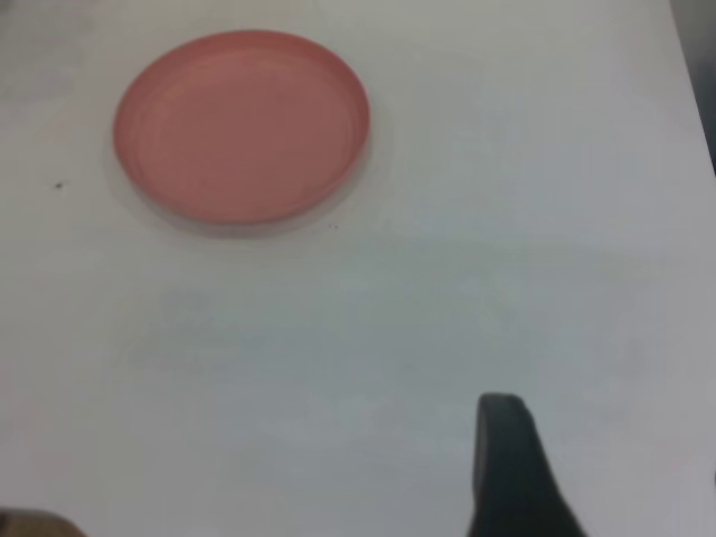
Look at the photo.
Prompt: How far into the scene is the point at x=519, y=243, counting from the camera in centimetres?
Response: 50.5

Prompt: camera to the point at x=690, y=354 distance pls
(in centimetres)
Response: 45.9

Prompt: checking depth order, the point at x=290, y=128 or the point at x=555, y=402 nearer the camera?
Response: point at x=555, y=402

Prompt: Need depth of the point at x=640, y=472 from the camera. (in centimetres)
Response: 42.1

Prompt: Judging from the image, how far is the point at x=640, y=472 from the point at x=519, y=243 in centimetres?
Response: 17.6

Prompt: What's the depth to the point at x=302, y=273 in centimetres?
Response: 49.4

